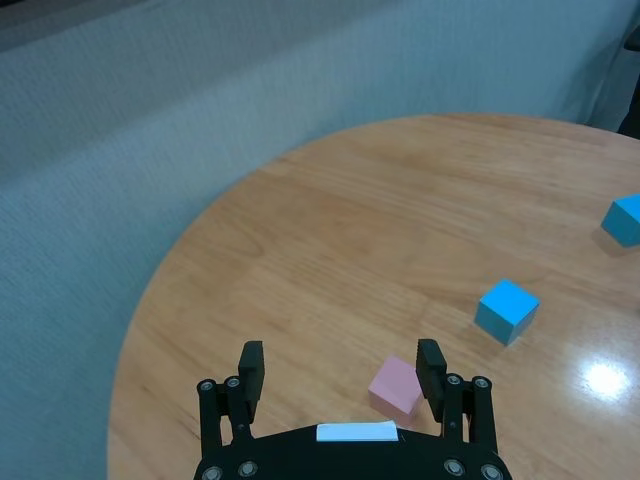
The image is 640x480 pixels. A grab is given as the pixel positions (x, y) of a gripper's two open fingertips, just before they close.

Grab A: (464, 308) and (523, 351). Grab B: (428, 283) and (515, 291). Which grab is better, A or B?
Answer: A

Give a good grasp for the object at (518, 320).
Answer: [[492, 276], [518, 367]]

